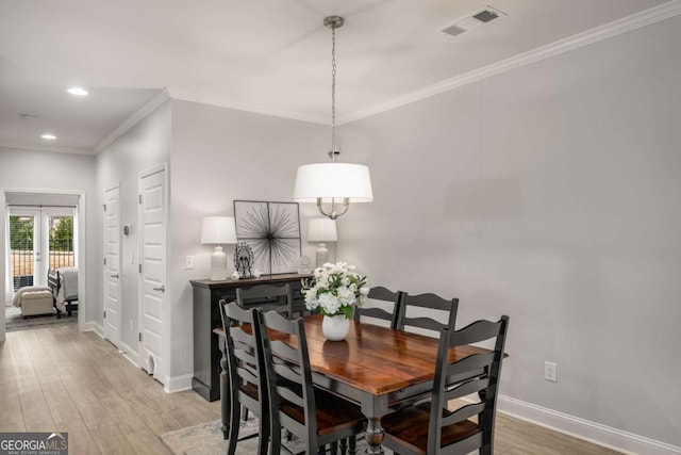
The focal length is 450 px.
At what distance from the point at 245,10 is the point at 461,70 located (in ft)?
5.95

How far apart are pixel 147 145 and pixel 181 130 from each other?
0.75 meters

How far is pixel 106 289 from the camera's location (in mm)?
6078

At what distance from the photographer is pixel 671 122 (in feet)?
8.51

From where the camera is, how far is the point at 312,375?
6.82 feet

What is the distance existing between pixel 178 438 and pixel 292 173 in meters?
2.72

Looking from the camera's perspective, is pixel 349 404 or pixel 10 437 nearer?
pixel 349 404

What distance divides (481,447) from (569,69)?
8.17 ft

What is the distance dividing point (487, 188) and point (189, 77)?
2.56 m

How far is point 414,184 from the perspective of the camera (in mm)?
4168

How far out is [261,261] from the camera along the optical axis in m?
4.46

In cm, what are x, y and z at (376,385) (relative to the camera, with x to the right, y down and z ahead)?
(14, 63, 178)

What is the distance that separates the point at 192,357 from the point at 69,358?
204 cm

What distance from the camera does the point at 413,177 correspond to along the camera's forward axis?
4184 mm

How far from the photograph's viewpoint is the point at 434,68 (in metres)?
3.51

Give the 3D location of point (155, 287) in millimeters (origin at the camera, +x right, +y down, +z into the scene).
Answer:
(-1747, 564, 4227)

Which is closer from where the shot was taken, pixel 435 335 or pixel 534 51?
pixel 534 51

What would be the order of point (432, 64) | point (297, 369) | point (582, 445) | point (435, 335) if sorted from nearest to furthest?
1. point (297, 369)
2. point (582, 445)
3. point (432, 64)
4. point (435, 335)

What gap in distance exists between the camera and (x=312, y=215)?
495cm

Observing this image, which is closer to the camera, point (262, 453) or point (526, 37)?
point (262, 453)

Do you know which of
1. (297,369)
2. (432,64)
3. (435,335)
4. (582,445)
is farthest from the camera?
(435,335)

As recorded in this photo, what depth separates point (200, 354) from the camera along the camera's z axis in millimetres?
3895

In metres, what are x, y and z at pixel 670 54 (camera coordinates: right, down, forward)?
(1.93, -1.00, 2.60)
